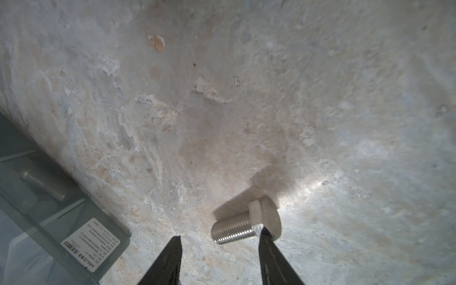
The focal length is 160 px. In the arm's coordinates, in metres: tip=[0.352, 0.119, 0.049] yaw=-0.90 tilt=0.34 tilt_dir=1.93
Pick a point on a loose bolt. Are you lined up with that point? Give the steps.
Loose bolt: pixel (244, 225)
Where the gripper would land: (231, 208)
Gap right in the picture ~ 0.011 m
Gap up in the picture ~ 0.000 m
Picture right, in the arm's axes = (cos(yaw), sin(yaw)) = (cos(-0.90), sin(-0.90)) = (0.622, -0.783)
Picture up, in the arm's axes = (-sin(yaw), cos(yaw)) = (0.783, 0.622)
Move = gap right * picture right + gap up * picture up = 0.011 * (0.622, -0.783) + 0.000 * (0.783, 0.622) = (0.007, -0.009) m
Target = tip + move = (0.352, 0.119) + (0.007, -0.009) = (0.359, 0.110) m
Length of the move = sqrt(0.007**2 + (-0.009)**2) = 0.011 m
Lined up (within 0.02 m)? 0.011 < 0.02, so yes
